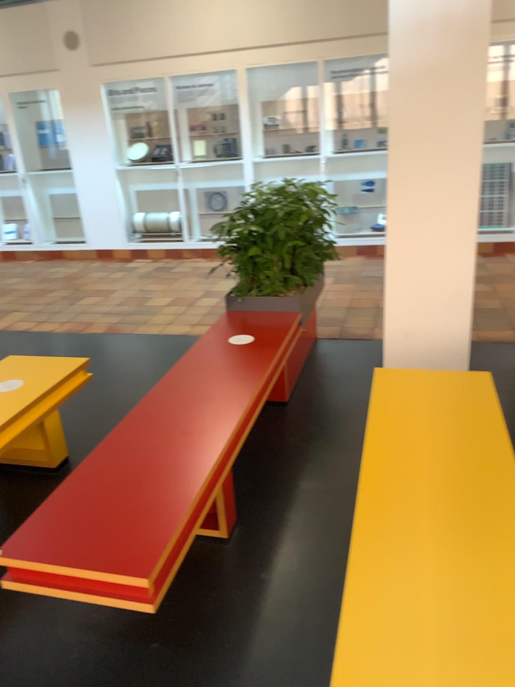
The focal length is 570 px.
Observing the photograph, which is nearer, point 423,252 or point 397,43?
point 397,43

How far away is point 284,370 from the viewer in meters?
3.16

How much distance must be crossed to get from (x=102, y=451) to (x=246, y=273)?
178 cm

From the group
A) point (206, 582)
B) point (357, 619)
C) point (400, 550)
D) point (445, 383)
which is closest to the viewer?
point (357, 619)

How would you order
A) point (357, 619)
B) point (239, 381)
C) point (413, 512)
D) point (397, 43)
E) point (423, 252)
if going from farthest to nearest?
point (423, 252) > point (397, 43) > point (239, 381) > point (413, 512) > point (357, 619)

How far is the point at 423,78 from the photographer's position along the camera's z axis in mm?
2998

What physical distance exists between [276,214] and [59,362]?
1549 millimetres

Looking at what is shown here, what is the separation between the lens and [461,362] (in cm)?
353

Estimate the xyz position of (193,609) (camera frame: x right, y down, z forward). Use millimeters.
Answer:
(-220, 949, 1972)

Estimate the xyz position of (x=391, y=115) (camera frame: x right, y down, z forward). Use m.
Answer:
(0.74, -1.21, 3.11)

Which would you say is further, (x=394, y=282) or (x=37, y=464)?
(x=394, y=282)

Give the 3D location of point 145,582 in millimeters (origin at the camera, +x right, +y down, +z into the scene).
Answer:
(-310, 685, 1578)

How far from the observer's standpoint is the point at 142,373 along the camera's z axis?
12.8 ft

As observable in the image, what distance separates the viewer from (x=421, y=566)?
4.90 ft

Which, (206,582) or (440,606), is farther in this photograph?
(206,582)

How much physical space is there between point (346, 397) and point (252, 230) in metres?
1.18

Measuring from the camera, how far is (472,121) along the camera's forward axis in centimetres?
302

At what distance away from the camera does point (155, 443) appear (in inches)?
85.9

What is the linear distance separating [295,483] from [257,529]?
0.35 meters

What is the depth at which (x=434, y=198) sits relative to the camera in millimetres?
3213

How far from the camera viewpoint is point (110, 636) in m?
1.90

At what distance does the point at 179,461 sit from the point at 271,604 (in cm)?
59

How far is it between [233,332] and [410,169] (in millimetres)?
1357
